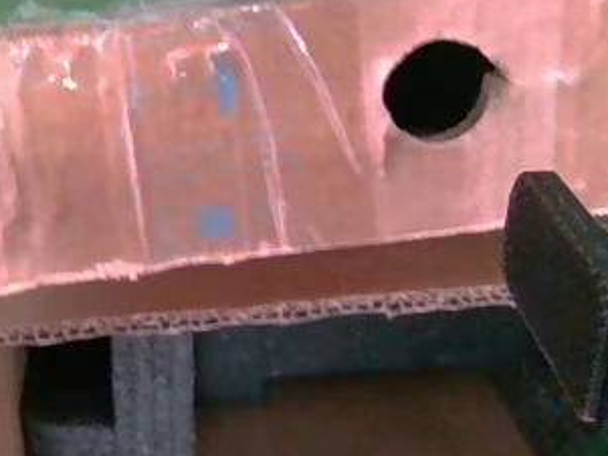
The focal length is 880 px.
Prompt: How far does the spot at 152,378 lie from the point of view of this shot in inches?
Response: 17.6 in.

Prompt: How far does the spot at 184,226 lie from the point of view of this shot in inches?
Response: 6.8 in.

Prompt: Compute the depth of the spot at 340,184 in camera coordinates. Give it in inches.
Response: 6.9 in.

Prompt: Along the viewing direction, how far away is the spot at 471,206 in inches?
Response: 7.2 in.

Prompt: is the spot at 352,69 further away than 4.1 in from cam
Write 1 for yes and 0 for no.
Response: 1

